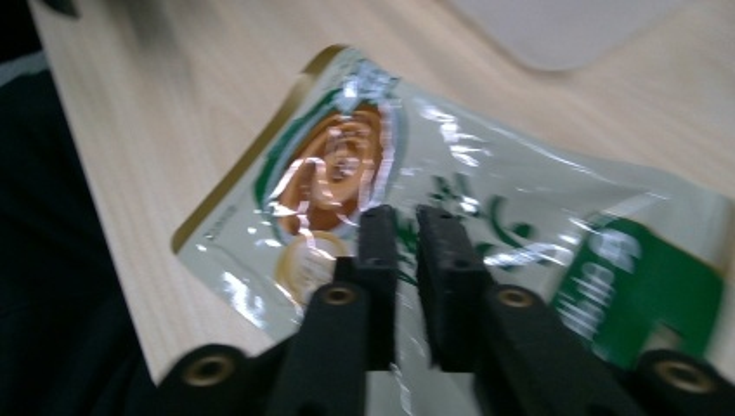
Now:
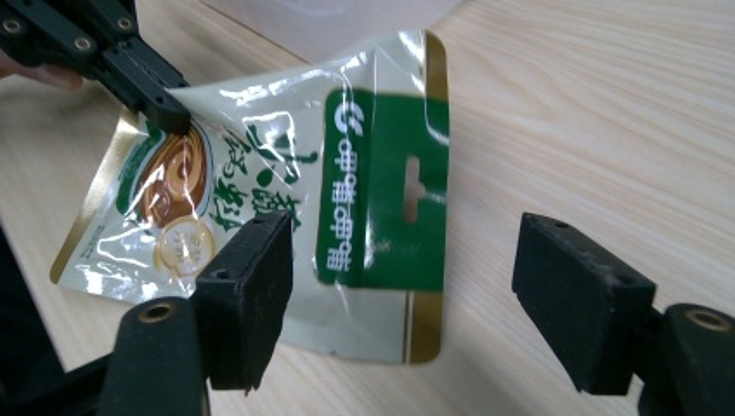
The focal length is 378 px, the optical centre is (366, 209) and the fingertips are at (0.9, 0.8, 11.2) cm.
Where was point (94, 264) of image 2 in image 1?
[215, 250]
